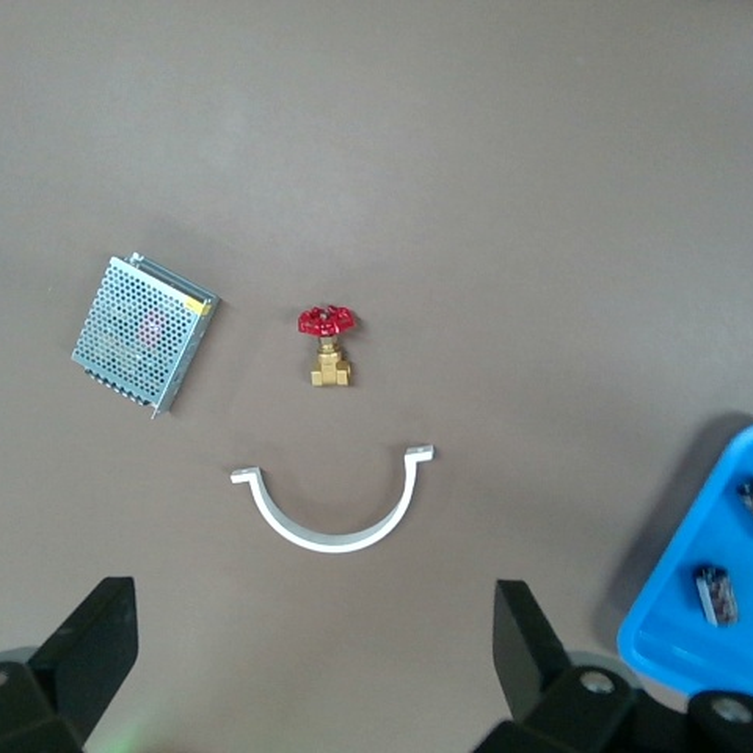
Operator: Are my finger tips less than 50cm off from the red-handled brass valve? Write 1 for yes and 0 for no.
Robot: 1
